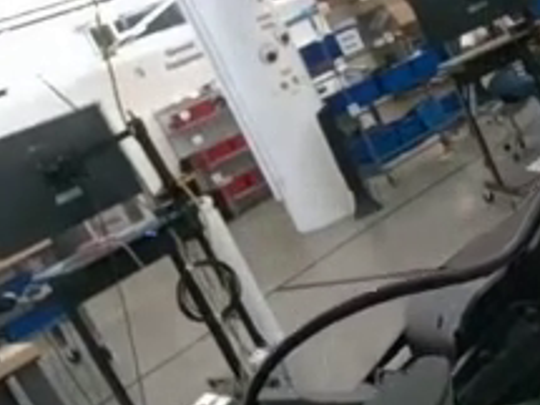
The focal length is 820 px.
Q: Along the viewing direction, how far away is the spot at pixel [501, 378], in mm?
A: 342
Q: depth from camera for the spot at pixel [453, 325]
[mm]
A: 361
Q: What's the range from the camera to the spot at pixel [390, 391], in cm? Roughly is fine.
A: 9
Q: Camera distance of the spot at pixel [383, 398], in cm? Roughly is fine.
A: 9
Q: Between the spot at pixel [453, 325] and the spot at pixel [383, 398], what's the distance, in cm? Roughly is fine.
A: 28
